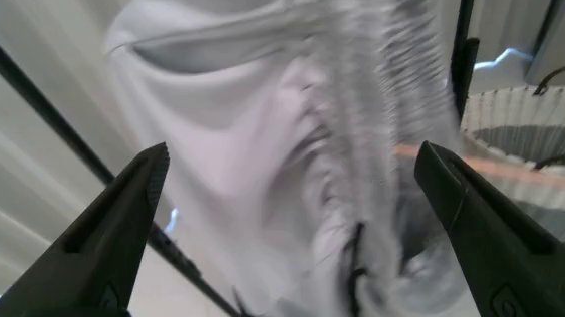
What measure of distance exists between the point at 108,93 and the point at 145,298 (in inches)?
31.18

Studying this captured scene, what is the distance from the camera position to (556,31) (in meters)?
1.456

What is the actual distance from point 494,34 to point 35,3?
6.176 feet

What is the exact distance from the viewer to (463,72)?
71.6 cm

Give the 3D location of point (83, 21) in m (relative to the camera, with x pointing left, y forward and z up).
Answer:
(0.561, 0.888, 0.388)

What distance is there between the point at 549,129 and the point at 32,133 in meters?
1.647

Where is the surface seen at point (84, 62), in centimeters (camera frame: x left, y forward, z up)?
(61.4, 97.7, 29.8)

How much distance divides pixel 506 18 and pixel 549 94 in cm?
87.2

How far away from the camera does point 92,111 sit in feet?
3.569

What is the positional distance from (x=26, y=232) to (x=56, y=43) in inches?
30.12

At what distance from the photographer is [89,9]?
0.864 meters

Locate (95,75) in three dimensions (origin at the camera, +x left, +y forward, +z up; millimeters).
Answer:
(605, 1022, 269)

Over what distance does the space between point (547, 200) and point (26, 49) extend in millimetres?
1408

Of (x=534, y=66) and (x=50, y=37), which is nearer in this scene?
(x=50, y=37)

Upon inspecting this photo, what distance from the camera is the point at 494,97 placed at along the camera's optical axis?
99.8 cm

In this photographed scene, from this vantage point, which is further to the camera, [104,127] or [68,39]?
[104,127]

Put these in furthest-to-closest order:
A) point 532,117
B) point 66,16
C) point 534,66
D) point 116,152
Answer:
point 534,66
point 116,152
point 532,117
point 66,16

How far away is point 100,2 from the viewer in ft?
2.838

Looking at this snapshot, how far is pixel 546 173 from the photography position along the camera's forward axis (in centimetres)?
76.0

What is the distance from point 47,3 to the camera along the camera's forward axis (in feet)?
2.653

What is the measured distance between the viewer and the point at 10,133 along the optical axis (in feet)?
3.269

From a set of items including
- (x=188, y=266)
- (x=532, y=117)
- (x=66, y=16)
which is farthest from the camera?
(x=532, y=117)

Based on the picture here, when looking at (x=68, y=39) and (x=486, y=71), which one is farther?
(x=486, y=71)
